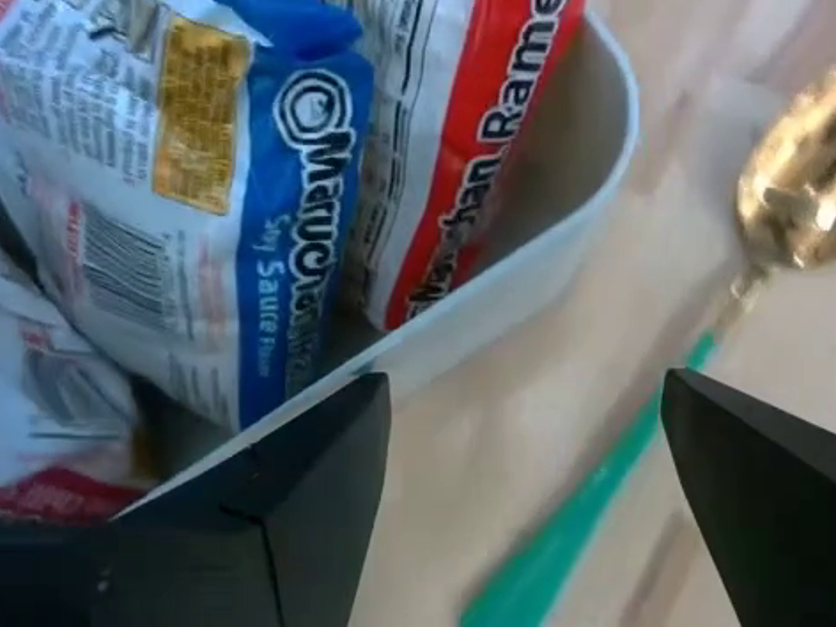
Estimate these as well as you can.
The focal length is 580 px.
> Up or down in my own frame, to aim at the green handle?
Down.
> 6 centimetres forward along the gripper axis — would that still leave it short of the green handle? Reply YES or NO.
NO.
